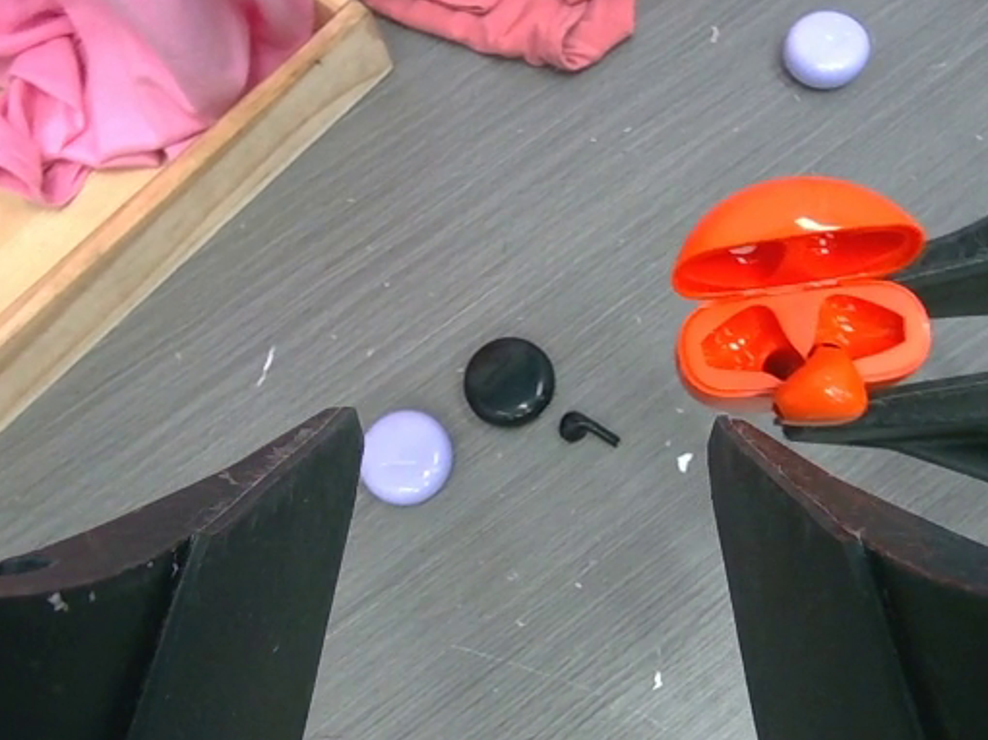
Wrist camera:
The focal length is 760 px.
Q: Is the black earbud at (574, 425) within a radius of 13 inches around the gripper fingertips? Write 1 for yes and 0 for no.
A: 1
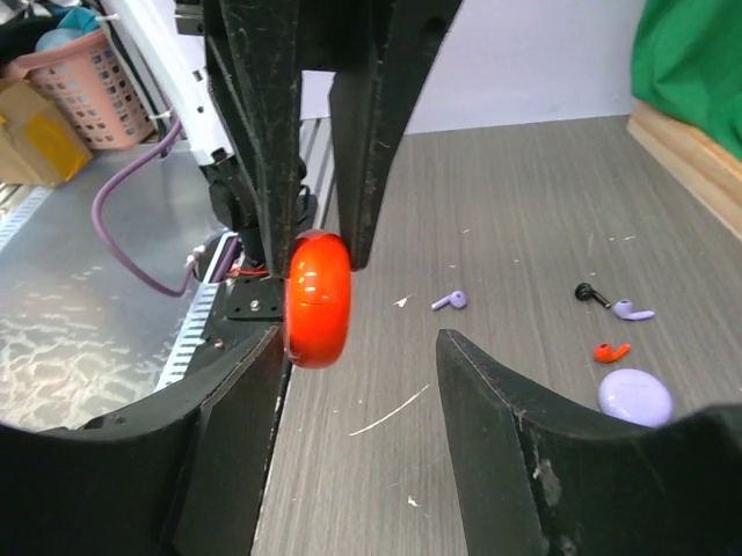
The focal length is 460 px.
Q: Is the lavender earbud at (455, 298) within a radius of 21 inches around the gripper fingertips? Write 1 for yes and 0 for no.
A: 1
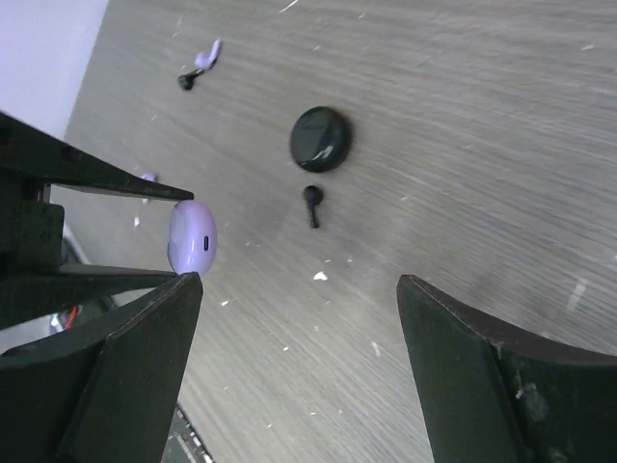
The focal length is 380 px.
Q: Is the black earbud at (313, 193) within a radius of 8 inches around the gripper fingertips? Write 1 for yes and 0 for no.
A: 1
